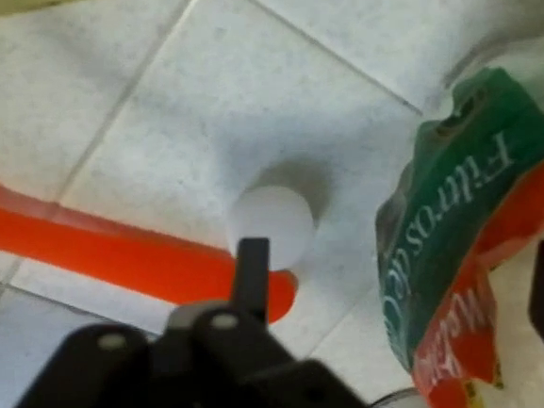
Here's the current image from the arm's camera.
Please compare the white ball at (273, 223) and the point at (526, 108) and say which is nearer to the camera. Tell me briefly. The point at (526, 108) sits closer.
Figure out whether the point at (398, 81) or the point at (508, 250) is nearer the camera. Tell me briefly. The point at (508, 250), by the look of it.
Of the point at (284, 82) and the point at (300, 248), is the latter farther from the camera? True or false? true
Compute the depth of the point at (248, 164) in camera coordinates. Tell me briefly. It's roughly 7.9 inches from the lens.
